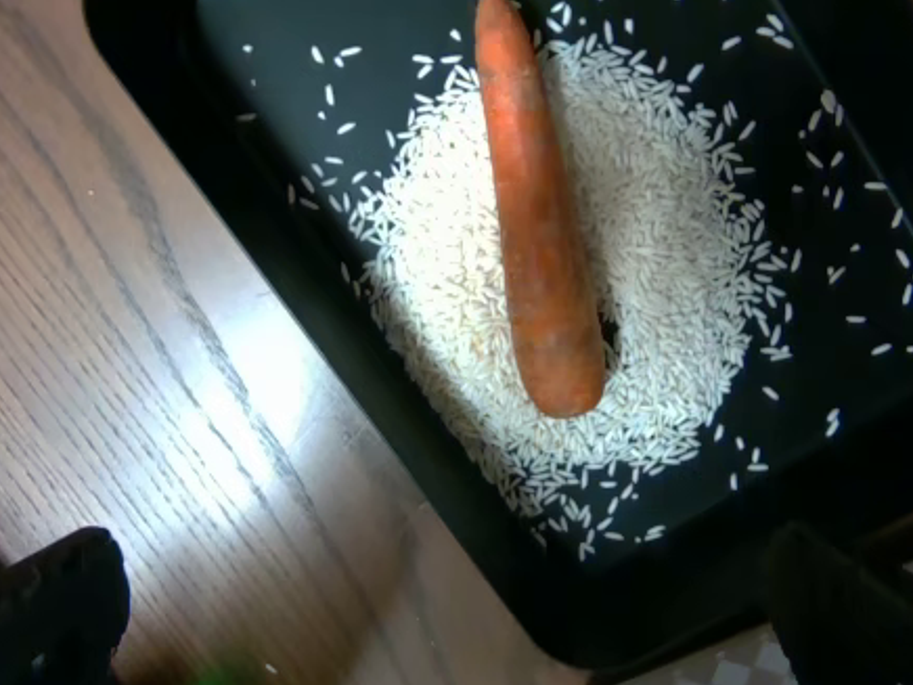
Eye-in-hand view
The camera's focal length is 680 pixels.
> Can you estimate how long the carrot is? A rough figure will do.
My estimate is 5in.
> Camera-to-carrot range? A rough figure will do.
Approximately 8in.
